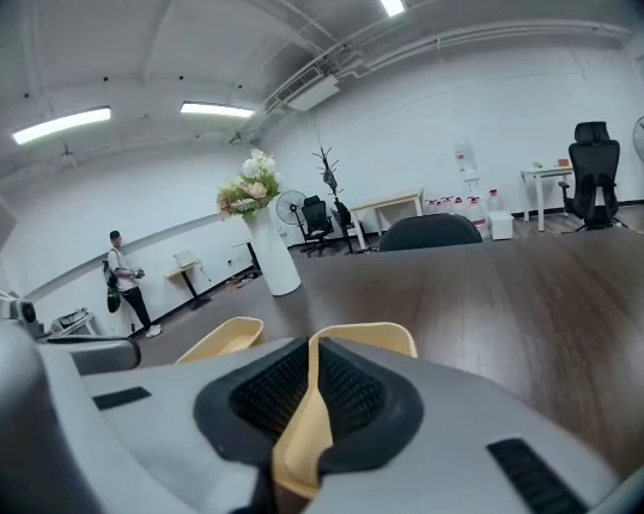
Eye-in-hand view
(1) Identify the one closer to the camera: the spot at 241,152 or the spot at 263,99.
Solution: The spot at 263,99.
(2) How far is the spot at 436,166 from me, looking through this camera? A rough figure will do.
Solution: 7 ft.
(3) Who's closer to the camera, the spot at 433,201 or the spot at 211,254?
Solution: The spot at 433,201.
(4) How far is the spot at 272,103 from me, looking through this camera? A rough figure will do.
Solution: 9 ft.
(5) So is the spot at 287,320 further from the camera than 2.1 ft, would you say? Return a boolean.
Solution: False
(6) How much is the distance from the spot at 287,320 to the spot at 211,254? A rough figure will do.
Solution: 12 ft.
